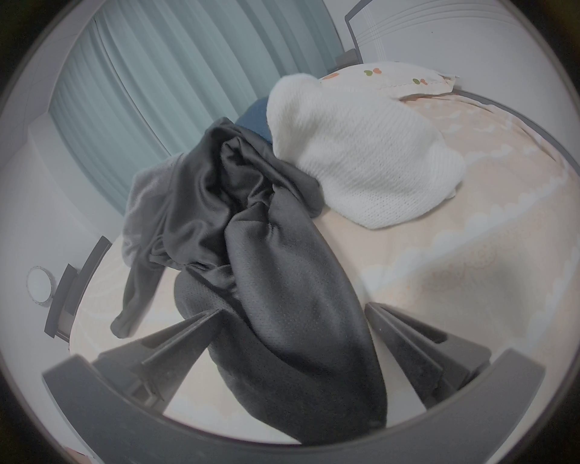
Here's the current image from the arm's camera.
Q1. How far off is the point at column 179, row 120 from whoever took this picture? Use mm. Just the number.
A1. 943

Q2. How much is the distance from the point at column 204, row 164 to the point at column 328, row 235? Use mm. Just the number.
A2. 121

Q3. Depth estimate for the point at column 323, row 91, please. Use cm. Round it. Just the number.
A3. 7

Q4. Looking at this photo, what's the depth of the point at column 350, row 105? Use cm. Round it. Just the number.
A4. 7

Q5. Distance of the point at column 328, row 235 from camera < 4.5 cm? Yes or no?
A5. No

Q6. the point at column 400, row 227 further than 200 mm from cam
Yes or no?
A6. No

